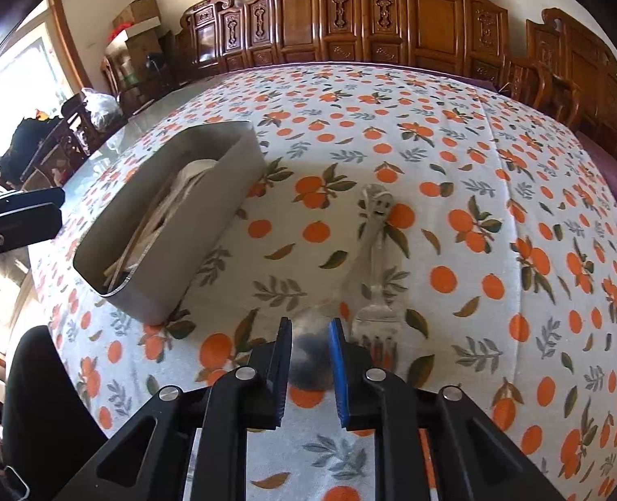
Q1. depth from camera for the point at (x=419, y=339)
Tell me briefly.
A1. Looking through the camera, the point at (x=419, y=339) is about 13.4 centimeters away.

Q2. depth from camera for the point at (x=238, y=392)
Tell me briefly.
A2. Looking through the camera, the point at (x=238, y=392) is about 6.6 centimeters away.

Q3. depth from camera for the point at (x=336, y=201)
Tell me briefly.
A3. Looking through the camera, the point at (x=336, y=201) is about 21.2 centimeters away.

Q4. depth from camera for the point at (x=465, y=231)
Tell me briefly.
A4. Looking through the camera, the point at (x=465, y=231) is about 17.4 centimeters away.

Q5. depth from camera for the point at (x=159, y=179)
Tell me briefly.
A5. Looking through the camera, the point at (x=159, y=179) is about 24.7 centimeters away.

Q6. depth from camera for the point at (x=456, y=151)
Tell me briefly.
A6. Looking through the camera, the point at (x=456, y=151) is about 24.0 centimeters away.

